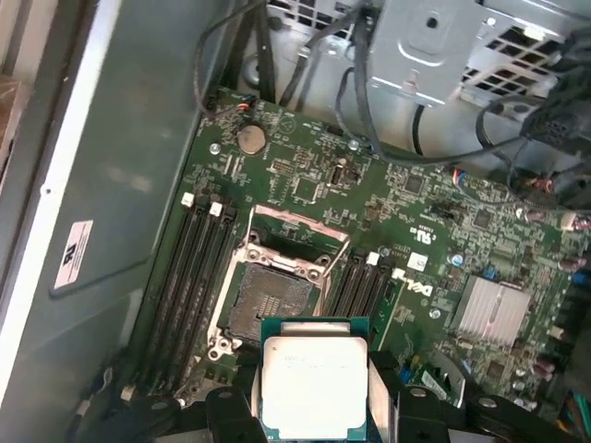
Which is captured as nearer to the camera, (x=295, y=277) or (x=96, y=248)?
(x=96, y=248)

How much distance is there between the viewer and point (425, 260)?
27.7 cm

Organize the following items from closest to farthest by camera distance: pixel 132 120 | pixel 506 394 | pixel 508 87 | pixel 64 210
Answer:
pixel 64 210 → pixel 132 120 → pixel 508 87 → pixel 506 394

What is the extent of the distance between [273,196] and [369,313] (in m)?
0.11

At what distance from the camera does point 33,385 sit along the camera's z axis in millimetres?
171

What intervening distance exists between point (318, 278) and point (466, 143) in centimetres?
15.8

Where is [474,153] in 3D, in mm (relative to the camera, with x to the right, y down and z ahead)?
(127, -52, 258)

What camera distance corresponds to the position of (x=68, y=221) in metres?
0.15

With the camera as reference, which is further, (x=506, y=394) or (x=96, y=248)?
(x=506, y=394)

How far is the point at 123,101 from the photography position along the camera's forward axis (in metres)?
0.16

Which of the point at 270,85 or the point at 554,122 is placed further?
the point at 270,85

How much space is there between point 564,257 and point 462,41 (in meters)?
0.19

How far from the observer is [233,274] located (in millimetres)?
275

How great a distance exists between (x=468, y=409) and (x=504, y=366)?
8.81 inches

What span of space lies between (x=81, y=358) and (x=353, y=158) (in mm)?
221

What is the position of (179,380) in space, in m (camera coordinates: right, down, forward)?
(-0.089, 0.119, 0.280)

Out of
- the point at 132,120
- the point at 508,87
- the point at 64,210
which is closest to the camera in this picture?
the point at 64,210

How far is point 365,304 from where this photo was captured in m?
0.27

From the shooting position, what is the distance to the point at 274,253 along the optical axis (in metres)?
0.26

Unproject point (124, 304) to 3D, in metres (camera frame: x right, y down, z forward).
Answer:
(-0.122, 0.056, 0.258)

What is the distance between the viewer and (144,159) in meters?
0.20

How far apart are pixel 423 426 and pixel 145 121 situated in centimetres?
18.0

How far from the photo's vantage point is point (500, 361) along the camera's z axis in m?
0.28
